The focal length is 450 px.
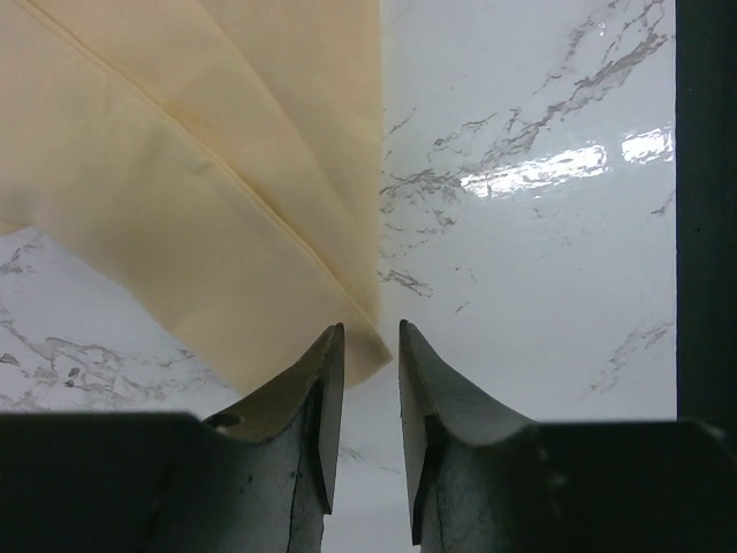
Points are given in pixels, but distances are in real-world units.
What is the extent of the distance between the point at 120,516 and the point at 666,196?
176 millimetres

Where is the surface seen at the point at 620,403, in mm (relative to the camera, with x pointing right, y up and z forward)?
(104, -53, 190)

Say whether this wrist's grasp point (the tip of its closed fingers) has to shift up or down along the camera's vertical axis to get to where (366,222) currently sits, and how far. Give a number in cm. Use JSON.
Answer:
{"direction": "up", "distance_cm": 3.9}

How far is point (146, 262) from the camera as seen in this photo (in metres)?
0.169

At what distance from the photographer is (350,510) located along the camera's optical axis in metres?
0.229

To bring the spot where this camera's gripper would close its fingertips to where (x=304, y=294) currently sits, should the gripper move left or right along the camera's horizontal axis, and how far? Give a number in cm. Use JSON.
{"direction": "left", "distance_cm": 2.5}

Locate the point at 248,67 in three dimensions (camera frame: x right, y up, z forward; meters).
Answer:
(-0.041, 0.068, 0.144)

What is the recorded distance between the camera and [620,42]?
0.136 meters

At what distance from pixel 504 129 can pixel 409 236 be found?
4.9cm

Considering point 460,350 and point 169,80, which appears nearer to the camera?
point 169,80

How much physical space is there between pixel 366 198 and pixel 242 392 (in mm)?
102

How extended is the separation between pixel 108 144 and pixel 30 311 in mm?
95

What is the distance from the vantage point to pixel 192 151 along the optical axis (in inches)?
5.94

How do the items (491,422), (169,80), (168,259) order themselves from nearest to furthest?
1. (491,422)
2. (169,80)
3. (168,259)

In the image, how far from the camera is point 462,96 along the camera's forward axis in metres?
0.146

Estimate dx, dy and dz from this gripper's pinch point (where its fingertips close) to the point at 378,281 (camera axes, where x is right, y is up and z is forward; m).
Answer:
(0.003, 0.017, 0.026)

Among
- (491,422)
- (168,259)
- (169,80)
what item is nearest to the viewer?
(491,422)

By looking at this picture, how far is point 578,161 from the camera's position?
5.96 inches

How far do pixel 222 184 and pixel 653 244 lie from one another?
6.06 inches

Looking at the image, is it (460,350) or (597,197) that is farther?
(460,350)

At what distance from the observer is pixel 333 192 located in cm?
15.9

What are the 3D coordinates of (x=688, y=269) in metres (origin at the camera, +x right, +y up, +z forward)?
(0.115, 0.004, 0.164)

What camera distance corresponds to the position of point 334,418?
0.129 metres

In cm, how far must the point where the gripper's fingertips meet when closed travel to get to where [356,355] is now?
3.8

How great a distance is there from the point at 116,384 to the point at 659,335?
9.21 inches

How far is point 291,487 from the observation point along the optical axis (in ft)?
0.220
